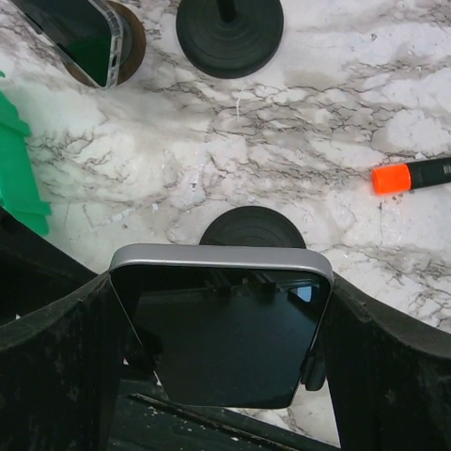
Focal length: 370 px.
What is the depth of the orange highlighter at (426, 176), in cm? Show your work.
Physical size ≈ 2.6 cm
Endpoints: (424, 160), (428, 186)
Size in pixels = √((428 - 424)² + (186 - 160)²) = 26 px
Distance = focal length × physical size / size in pixels = 370 × 2.6 / 26 = 37.0 cm
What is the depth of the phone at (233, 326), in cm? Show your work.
Physical size ≈ 7.1 cm
Endpoints: (132, 323), (316, 330)
Size in pixels = √((316 - 132)² + (330 - 323)²) = 184 px
Distance = focal length × physical size / size in pixels = 370 × 7.1 / 184 = 14.3 cm
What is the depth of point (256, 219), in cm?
36.6
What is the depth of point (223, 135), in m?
0.387
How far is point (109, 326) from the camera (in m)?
0.118
